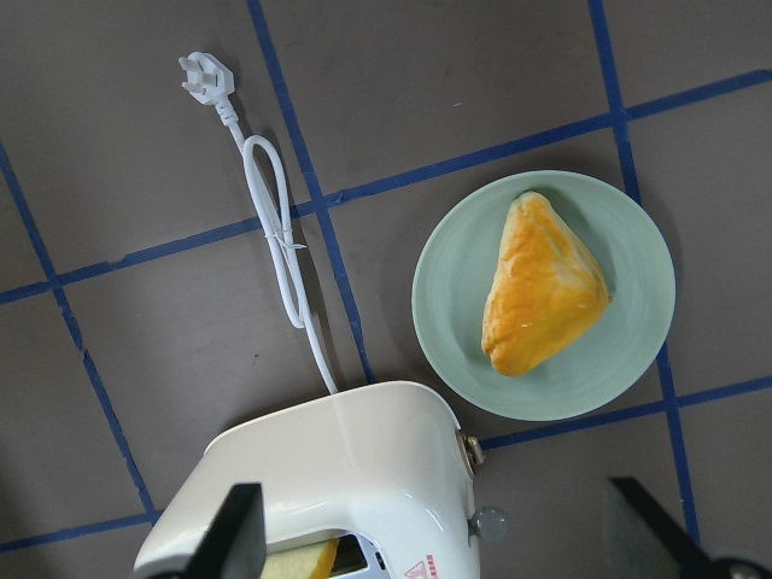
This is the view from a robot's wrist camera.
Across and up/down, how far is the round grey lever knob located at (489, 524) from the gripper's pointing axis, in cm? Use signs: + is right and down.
[5, 11]

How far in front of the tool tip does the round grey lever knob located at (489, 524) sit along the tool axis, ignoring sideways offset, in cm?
19

